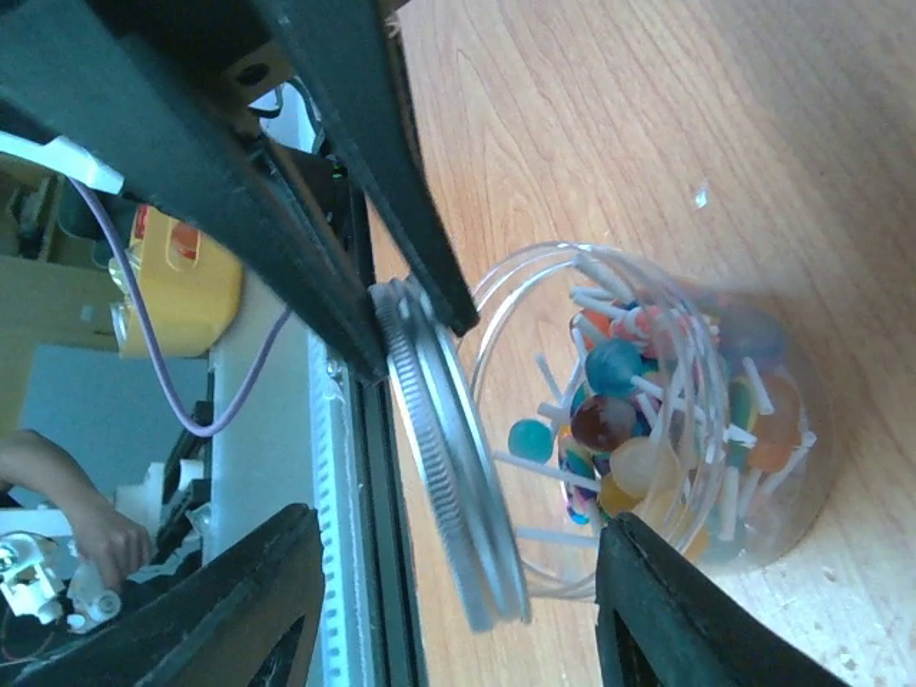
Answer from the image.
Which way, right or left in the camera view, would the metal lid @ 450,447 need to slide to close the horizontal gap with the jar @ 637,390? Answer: Right
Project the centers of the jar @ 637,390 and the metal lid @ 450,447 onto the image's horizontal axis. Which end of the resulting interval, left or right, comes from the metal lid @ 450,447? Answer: Left
